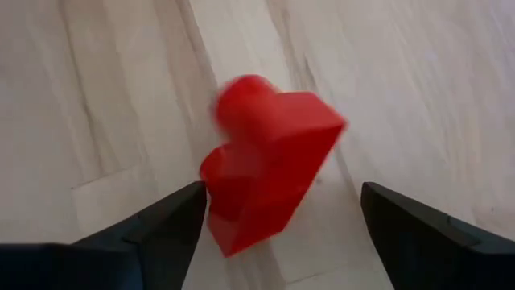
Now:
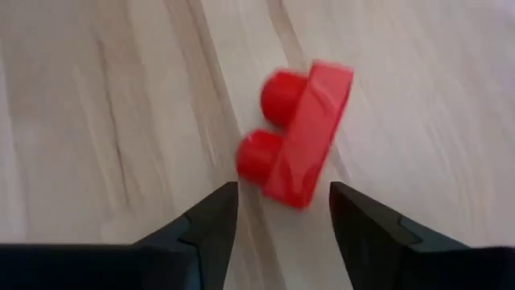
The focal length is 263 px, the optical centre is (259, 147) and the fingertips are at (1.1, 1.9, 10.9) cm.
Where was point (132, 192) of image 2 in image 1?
[105, 154]
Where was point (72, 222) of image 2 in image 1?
[41, 192]
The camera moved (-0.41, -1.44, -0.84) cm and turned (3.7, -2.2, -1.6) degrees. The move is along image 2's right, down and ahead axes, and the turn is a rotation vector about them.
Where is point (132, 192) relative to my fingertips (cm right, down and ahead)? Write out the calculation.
In image 1: (105, 154)
Lens distortion: small
With the camera's turn undone = (105, 154) rotated by (-3.7, 2.2, 1.6) degrees = (117, 167)
Shift in y = 167 - 192 = -25 px
Pixels from centre = 167 - 147 = 20 px
Depth = (focal length × move down - pixels from centre × move ahead) / shift = (263 × (-1.44) - 20 × (-0.84)) / (-25) = (-378.72 - (-16.8)) / (-25) = -361.92 / (-25) = 14.5 cm
Right of the camera ≈ -7.1 cm
Down from the camera ≈ 2.6 cm
From the fingertips = (right, down, depth) - fingertips = (-7.1, 2.6, 14.5) - (1.1, 1.9, 10.9) = (-8.2, 0.7, 3.6) cm
Would closing now pinch that exact spot? no
